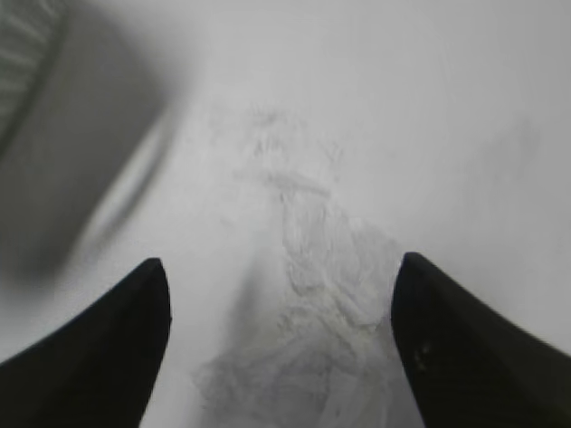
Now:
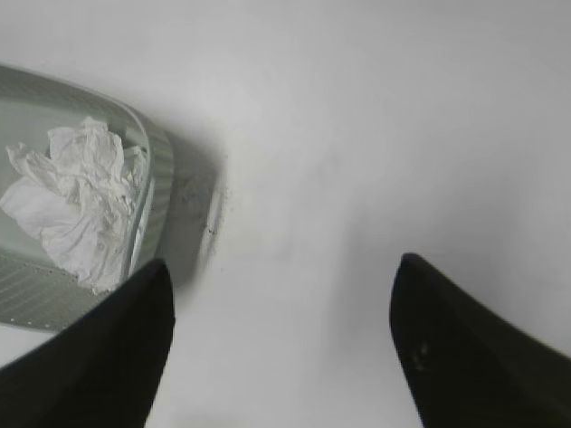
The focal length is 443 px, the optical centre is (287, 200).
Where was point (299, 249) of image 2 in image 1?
[391, 226]
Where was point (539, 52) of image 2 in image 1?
out of view
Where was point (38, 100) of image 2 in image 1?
out of view
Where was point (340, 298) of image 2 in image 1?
hidden
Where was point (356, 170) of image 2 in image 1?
[517, 110]
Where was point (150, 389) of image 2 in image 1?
on the gripper
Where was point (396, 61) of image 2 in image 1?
out of view
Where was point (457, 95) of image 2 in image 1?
out of view
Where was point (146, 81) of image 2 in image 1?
out of view
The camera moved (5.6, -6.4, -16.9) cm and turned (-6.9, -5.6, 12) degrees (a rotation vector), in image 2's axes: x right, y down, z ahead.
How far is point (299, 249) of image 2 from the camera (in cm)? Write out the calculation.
Same point in image 1: (391, 226)
Lens distortion: small
Corrected for the turn = (391, 226) rotated by (6.9, 5.6, -12) degrees = (436, 145)
Disparity in x = 436 − 299 = 137 px
Pixels from centre = 436 − 287 = 149 px
Depth = (focal length × move right − pixels from centre × move ahead) ÷ disparity = (443 × 5.6 − 149 × (-16.9)) ÷ 137 = (2480.8 − (-2518.1)) ÷ 137 = 4998.9 ÷ 137 = 36.5 cm
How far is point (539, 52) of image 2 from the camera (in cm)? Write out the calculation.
Same point in image 1: out of view, so can't triangulate
Depth ≈ 34.0 cm
